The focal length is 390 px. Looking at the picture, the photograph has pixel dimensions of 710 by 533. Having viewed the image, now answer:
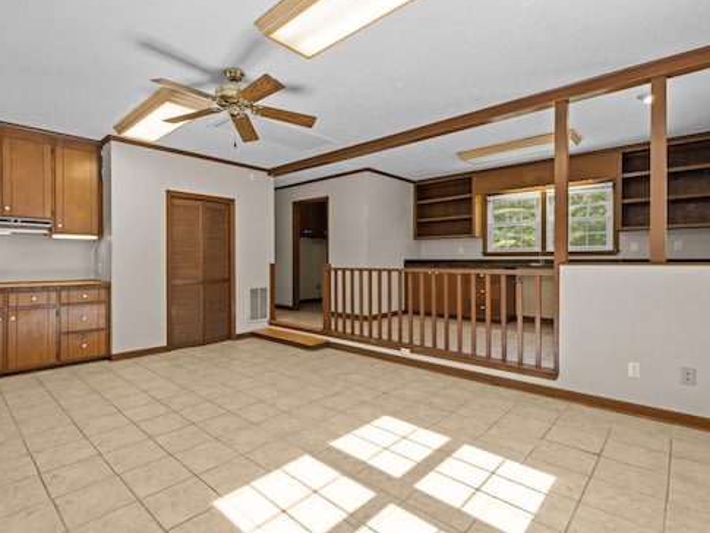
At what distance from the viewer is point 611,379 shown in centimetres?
337

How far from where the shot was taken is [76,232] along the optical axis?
14.1 ft

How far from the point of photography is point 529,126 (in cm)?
467

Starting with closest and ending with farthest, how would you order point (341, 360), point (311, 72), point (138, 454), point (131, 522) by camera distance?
point (131, 522)
point (138, 454)
point (311, 72)
point (341, 360)

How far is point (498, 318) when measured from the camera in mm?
6988

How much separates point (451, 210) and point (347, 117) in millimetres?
4085

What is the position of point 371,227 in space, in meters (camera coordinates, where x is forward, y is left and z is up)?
(6.80, -0.23, 0.67)

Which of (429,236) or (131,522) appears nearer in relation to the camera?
(131,522)

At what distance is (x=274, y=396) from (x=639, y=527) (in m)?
2.42

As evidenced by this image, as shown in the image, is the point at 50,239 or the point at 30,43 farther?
the point at 50,239

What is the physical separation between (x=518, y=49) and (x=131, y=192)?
4193 mm

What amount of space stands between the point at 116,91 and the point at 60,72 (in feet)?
1.39

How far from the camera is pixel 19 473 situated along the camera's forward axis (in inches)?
79.3

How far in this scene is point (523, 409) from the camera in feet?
10.8

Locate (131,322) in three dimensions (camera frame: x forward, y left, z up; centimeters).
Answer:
(447, 271, -68)

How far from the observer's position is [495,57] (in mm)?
2983

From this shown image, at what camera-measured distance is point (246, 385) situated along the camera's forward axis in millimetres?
3596

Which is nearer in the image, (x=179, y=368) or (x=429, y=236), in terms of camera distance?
(x=179, y=368)

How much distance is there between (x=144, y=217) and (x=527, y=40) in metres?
4.26

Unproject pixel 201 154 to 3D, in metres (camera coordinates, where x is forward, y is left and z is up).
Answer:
(5.10, 2.10, 1.51)

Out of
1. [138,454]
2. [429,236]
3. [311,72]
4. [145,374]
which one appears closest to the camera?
[138,454]

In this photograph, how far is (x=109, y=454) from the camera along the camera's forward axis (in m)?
2.26

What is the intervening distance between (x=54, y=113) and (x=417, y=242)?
6.27 meters
